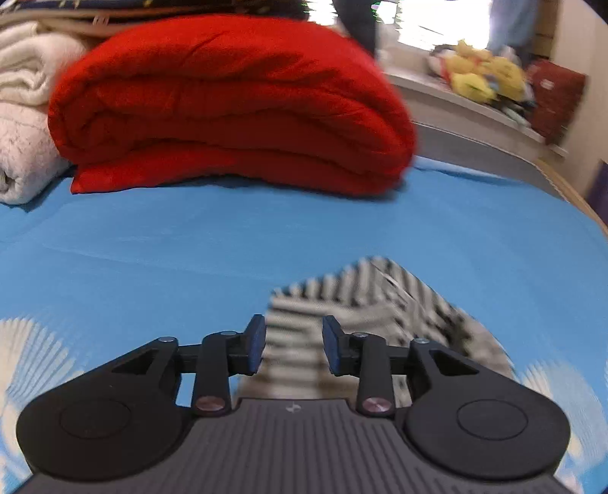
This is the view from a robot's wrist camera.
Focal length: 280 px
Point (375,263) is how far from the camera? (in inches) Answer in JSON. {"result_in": 12.1}
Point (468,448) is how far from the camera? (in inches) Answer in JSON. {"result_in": 1.5}
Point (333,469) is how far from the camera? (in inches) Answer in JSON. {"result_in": 1.6}
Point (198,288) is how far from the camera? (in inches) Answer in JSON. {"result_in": 10.9}
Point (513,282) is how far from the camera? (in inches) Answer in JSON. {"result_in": 13.1}
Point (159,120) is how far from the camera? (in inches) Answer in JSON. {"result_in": 11.8}
